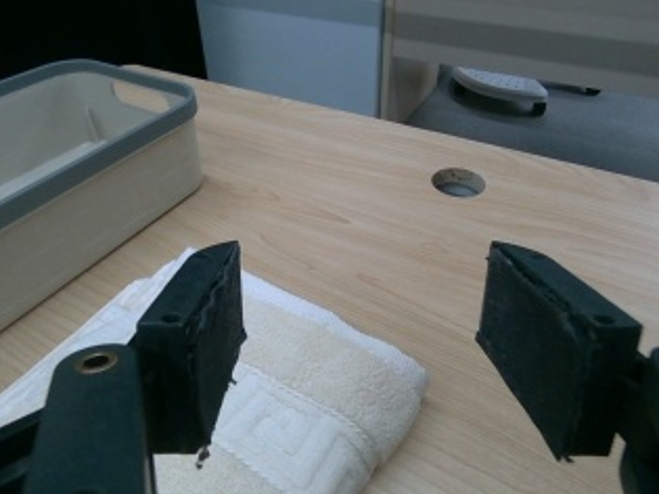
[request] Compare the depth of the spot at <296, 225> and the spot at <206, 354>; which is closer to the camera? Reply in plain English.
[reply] the spot at <206, 354>
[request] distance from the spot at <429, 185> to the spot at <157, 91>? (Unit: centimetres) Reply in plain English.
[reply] Roughly 26.7 centimetres.
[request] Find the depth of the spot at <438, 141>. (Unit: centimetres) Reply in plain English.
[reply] Maybe 48.7 centimetres.
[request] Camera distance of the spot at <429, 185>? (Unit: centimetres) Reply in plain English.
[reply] Close to 42.6 centimetres.
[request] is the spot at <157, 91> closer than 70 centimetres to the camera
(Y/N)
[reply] Y
